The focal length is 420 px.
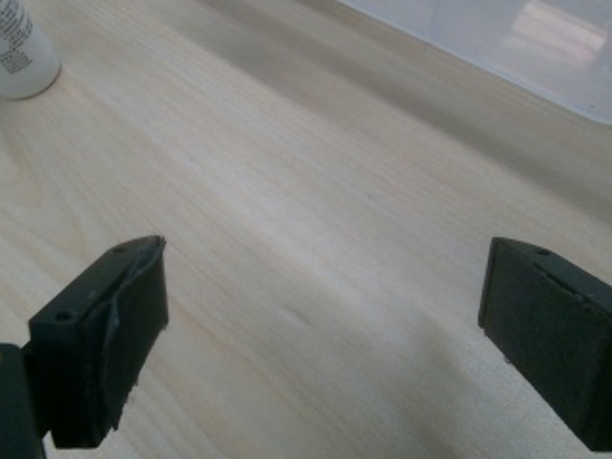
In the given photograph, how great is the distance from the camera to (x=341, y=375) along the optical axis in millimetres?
123

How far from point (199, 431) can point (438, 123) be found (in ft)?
0.44

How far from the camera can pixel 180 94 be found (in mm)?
170

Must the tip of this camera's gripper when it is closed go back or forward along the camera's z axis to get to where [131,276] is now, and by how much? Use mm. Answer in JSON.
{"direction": "back", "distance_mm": 37}

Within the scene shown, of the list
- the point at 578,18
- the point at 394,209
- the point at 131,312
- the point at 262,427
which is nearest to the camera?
the point at 131,312

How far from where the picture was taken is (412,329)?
0.13 meters

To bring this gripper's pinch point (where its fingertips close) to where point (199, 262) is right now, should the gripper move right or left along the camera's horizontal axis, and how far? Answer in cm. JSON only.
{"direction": "left", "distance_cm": 3.9}

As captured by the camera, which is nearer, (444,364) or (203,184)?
(444,364)

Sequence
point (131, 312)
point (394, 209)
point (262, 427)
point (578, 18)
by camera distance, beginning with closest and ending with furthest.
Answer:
point (131, 312)
point (262, 427)
point (394, 209)
point (578, 18)

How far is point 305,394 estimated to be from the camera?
12.1cm

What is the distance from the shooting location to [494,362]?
0.12 meters

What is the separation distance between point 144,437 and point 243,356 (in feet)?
0.12

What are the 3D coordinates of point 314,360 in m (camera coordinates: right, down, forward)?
(0.002, 0.039, 0.125)

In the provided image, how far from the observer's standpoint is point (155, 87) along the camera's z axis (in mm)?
172

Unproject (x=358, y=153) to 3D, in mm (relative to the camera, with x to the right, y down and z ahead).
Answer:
(19, -28, 154)

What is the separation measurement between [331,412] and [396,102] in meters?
0.11

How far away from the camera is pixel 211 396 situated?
12.1cm

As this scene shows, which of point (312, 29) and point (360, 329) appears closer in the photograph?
point (360, 329)

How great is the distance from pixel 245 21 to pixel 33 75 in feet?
0.31

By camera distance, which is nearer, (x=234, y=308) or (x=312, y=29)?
(x=234, y=308)

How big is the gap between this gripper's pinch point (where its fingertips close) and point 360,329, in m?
0.03

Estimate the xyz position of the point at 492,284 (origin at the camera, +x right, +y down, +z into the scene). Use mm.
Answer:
(41, 12, 94)

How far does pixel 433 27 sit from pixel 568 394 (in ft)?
0.51

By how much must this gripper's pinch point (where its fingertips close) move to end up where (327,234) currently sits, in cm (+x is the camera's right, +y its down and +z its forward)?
(0.5, -0.7, 2.9)

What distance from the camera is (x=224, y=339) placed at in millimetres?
128

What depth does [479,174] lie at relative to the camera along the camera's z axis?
14.8cm
